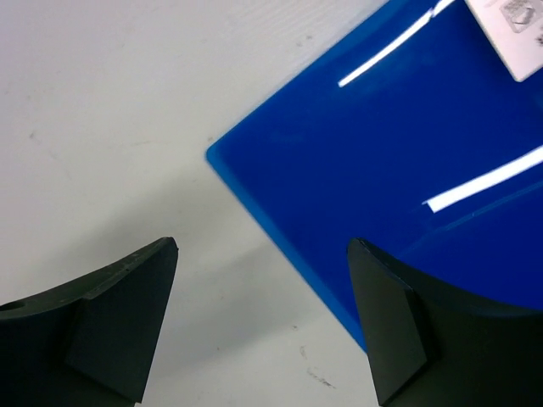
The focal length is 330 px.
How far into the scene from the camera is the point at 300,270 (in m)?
0.241

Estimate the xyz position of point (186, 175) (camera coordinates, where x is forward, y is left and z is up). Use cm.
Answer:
(23.0, 6.1, 2.3)

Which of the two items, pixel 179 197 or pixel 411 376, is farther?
pixel 179 197

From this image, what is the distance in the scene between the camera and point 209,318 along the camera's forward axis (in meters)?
0.248

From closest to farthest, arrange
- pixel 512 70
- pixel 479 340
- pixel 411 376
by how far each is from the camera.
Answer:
pixel 479 340 → pixel 411 376 → pixel 512 70

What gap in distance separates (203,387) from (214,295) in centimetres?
7.8

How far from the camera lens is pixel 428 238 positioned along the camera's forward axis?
0.238 metres

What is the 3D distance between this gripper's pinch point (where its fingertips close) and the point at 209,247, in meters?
0.099

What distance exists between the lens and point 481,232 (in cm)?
23.7

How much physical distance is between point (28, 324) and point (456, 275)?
25.7 cm

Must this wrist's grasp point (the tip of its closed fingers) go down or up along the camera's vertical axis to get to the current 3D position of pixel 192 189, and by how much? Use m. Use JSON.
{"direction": "up", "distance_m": 0.029}

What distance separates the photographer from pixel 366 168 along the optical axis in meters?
0.229

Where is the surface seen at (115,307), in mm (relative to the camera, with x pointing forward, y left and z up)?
(94, 45, -28)

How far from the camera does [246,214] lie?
9.25 inches

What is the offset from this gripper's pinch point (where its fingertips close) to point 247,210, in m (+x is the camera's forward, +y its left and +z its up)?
(0.085, 0.013, 0.014)

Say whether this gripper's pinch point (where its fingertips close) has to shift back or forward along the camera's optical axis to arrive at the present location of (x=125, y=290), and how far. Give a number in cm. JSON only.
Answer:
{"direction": "back", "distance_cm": 4.9}

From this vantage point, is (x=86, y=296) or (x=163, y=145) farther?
(x=163, y=145)

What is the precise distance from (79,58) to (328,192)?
18.9cm

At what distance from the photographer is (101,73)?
218 millimetres

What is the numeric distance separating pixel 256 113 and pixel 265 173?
0.041 m

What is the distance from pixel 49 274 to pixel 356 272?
8.89 inches

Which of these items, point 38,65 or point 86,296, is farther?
point 38,65

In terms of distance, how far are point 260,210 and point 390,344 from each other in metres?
0.149

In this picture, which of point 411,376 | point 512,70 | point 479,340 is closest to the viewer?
point 479,340

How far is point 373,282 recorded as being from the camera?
0.113 m

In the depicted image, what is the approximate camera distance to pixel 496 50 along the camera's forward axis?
0.212 metres

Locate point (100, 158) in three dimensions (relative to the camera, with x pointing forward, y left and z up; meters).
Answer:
(0.227, 0.120, 0.034)
